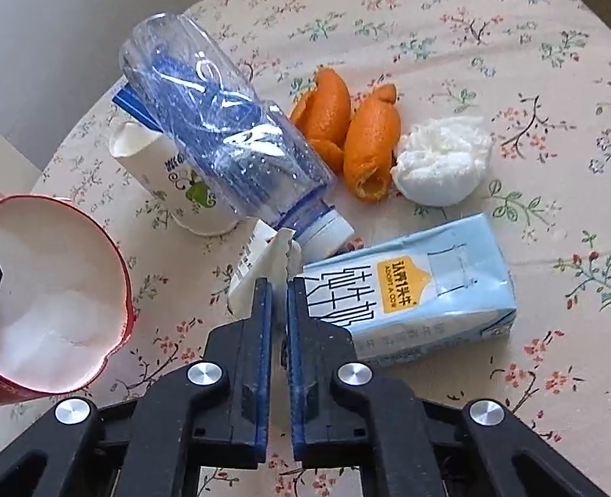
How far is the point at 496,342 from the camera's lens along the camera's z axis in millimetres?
183

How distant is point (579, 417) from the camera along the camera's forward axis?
14.9 cm

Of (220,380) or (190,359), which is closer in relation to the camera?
(220,380)

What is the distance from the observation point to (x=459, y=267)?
0.542 feet

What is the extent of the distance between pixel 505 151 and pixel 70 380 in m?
0.262

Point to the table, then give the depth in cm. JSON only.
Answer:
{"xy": [591, 459], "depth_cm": 13.7}

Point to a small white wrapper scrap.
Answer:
(259, 271)

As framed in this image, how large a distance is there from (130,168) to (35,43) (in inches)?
19.46

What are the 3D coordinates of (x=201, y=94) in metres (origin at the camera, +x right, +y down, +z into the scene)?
(-0.059, -0.086, 0.223)

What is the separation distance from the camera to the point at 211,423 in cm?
7.6

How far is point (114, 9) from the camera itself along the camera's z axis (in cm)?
62.6

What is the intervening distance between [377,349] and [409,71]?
0.213m

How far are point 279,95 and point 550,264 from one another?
0.248m

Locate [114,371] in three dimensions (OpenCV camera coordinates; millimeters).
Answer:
(-130, 89, 264)

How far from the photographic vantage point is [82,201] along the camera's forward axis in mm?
384

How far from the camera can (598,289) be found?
0.170 metres

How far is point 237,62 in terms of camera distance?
388 millimetres

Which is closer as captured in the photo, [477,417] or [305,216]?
[477,417]

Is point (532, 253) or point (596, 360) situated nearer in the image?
point (596, 360)
